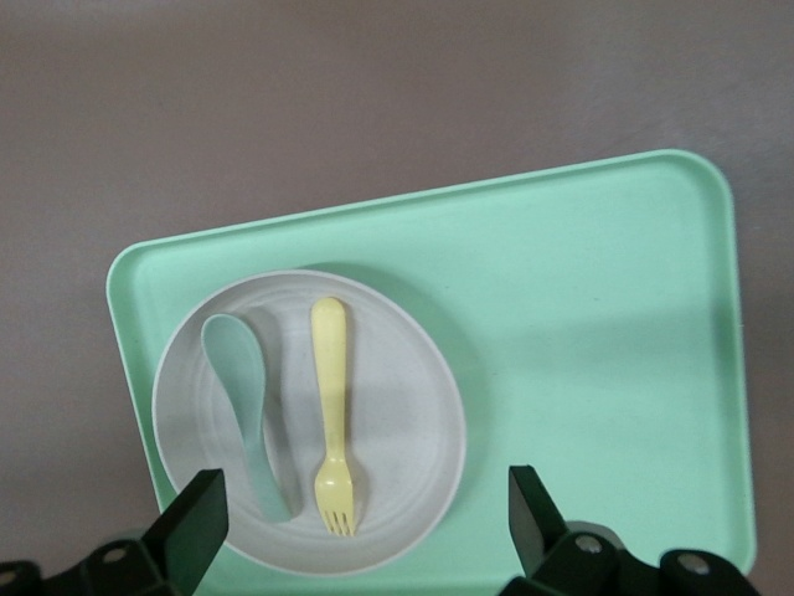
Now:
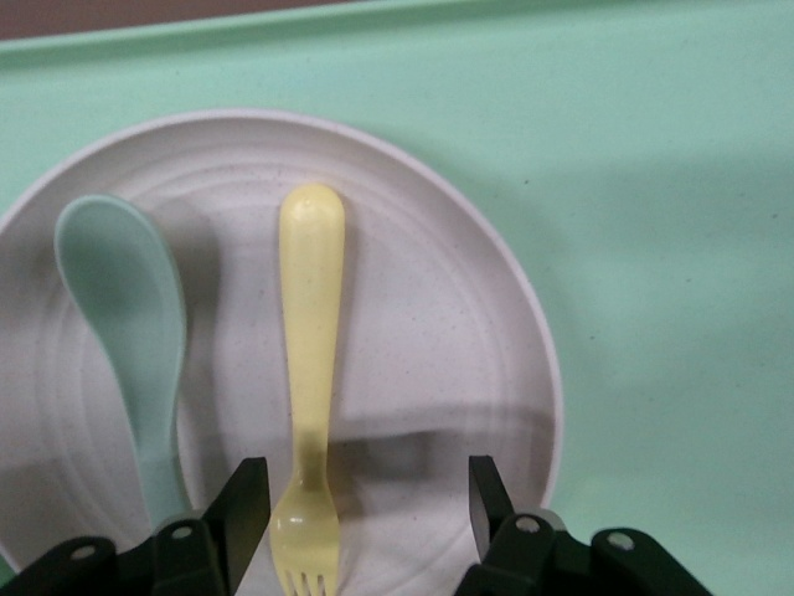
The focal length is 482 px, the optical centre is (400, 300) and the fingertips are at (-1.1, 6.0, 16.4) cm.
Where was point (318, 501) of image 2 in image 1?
[340, 471]
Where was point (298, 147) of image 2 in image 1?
[317, 281]
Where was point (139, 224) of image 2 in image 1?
[240, 326]
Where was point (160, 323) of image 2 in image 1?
[252, 375]
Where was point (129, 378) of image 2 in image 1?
[238, 405]
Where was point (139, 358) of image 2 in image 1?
[242, 394]
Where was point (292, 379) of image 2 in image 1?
[322, 403]
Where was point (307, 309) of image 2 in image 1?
[328, 365]
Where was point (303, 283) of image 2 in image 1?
[325, 351]
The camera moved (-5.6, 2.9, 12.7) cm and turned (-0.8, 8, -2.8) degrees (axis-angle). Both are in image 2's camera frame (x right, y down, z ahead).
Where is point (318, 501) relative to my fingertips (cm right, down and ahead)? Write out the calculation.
Match in image 1: (340, 471)
Lens distortion: small
Corrected for the turn = (340, 471) rotated by (0.8, -8, 2.8) degrees = (262, 463)
Parallax in x = 262 - 318 = -56 px
Pixels from centre = 262 - 400 = -138 px
Depth = (focal length · move right - pixels from centre · move ahead) / parallax = (482 · (-5.6) - (-138) · 12.7) / (-56) = (-2699.2 - (-1752.6)) / (-56) = -946.6 / (-56) = 16.9 cm
Right of the camera = (x - centre x) · depth / focal length = (318 - 400) · 16.9 / 482 = -2.9 cm
Down from the camera = (y - centre y) · depth / focal length = (501 - 300) · 16.9 / 482 = 7.0 cm
Offset = (right, down, depth) - fingertips = (-2.9, 7.0, 16.9) - (-1.1, 6.0, 16.4) = (-1.8, 1.0, 0.5) cm
Between the fingers? maybe
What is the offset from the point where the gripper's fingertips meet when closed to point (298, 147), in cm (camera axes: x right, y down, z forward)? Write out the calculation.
Match in image 1: (317, 281)
Lens distortion: small
Corrected for the turn = (317, 281) rotated by (0.8, -8, 2.8) degrees = (247, 268)
Parallax in y = 268 - 147 = 121 px
Pixels from centre = 268 - 300 = -32 px
Depth = (focal length · move down - pixels from centre · move ahead) / parallax = (482 · 2.9 - (-32) · 12.7) / 121 = (1397.8 - (-406.4)) / 121 = 1804.2 / 121 = 14.9 cm
Right of the camera = (x - centre x) · depth / focal length = (298 - 400) · 14.9 / 482 = -3.2 cm
Down from the camera = (y - centre y) · depth / focal length = (147 - 300) · 14.9 / 482 = -4.7 cm
Offset = (right, down, depth) - fingertips = (-3.2, -4.7, 14.9) - (-1.1, 6.0, 16.4) = (-2.1, -10.7, -1.5) cm
Between the fingers? no
